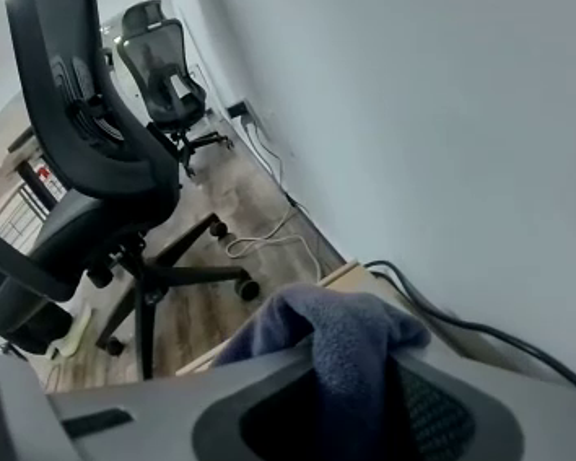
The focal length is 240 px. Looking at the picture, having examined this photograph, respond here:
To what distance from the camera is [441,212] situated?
14.7cm

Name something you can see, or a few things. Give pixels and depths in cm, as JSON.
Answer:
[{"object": "cloth", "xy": [324, 355], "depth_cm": 8.4}]

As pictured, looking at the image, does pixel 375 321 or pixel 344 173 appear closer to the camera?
pixel 375 321

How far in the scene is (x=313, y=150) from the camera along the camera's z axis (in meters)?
0.344

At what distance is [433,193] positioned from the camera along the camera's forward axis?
145mm

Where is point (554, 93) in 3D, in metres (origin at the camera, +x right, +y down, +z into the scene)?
(0.087, -0.049, 0.045)

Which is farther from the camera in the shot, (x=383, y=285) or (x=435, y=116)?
(x=383, y=285)

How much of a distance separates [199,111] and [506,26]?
7.248 ft

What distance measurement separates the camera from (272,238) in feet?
2.959

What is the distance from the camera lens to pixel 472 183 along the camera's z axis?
106 millimetres

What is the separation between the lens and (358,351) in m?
0.083

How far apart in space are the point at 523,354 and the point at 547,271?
0.316 feet

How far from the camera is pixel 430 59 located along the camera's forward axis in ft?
0.294

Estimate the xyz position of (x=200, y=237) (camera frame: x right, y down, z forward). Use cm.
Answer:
(-40.7, 3.1, 117.7)

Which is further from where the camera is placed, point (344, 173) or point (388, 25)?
point (344, 173)

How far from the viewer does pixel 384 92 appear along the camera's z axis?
0.446ft

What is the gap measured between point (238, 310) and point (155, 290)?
0.809 feet

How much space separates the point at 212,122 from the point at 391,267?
2.953m
